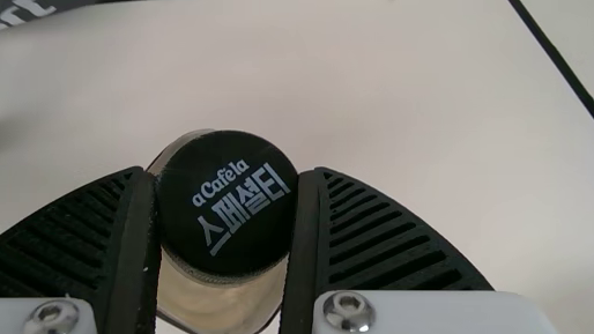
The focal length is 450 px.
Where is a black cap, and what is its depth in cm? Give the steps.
Location: (227, 187)
Edges: (226, 131), (226, 277)
Size in pixels = 277 − 131 = 146 px
Actual size ≈ 3.9 cm
Distance = focal length × actual size / size in pixels = 450 × 3.9 / 146 = 12.0 cm
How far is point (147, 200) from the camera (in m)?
0.109
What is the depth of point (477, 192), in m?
0.395
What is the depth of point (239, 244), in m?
0.113
